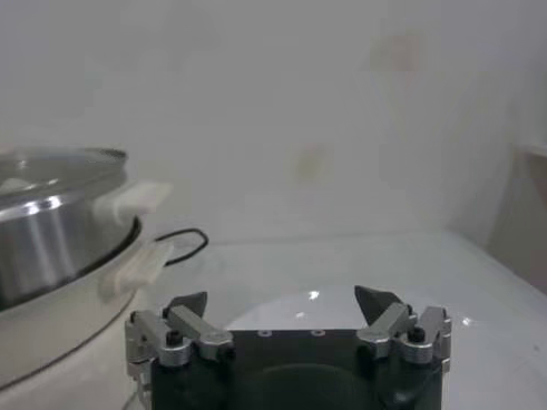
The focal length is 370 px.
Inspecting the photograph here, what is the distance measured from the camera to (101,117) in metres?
0.62

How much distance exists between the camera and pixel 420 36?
605mm

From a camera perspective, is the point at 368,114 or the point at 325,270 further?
the point at 368,114

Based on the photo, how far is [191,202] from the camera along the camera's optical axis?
66.9 cm

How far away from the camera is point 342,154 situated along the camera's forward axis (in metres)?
0.66

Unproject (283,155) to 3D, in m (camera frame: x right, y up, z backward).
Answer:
(0.017, 0.087, -0.651)

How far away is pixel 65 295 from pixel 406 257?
0.49 m

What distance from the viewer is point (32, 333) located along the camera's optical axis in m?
0.24

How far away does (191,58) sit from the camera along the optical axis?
600 mm

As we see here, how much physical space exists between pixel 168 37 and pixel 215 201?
28.2 cm

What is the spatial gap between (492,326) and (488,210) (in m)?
0.35

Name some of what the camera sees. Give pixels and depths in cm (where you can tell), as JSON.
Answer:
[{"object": "black cable", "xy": [205, 238]}, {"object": "plate", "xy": [291, 316], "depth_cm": 43.4}, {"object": "steamer wall", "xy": [8, 256], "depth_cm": 22.7}]

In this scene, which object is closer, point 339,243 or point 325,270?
point 325,270

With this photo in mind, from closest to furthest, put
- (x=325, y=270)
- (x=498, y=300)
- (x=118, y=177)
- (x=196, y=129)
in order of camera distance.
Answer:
1. (x=118, y=177)
2. (x=498, y=300)
3. (x=325, y=270)
4. (x=196, y=129)

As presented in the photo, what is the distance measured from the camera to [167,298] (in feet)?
1.69

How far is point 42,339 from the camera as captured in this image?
0.826 feet

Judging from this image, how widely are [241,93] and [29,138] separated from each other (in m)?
0.38

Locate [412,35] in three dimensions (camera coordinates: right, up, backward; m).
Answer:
(0.227, 0.277, -0.604)
